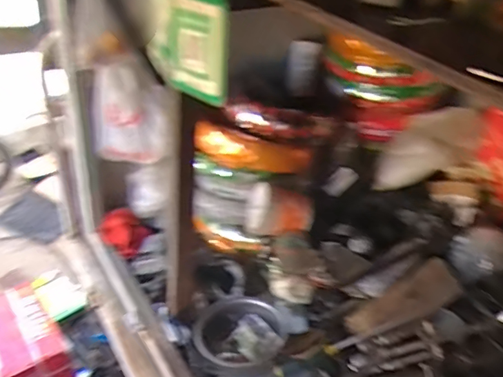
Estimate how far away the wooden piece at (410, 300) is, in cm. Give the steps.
Opposite edges: (351, 333), (449, 267)
Real size ≈ 25.5 cm
Apparent size = √((449 - 351)² + (333 - 267)²) = 118 px
Focal length ≈ 510 px
Distance = focal length × real size / apparent size = 510 × 25.5 / 118 = 110.2 cm
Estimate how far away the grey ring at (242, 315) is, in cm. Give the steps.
Opposite edges: (191, 336), (287, 336)
Real size ≈ 20.3 cm
Apparent size = 287 - 191 = 96 px
Distance = focal length × real size / apparent size = 510 × 20.3 / 96 = 107.8 cm
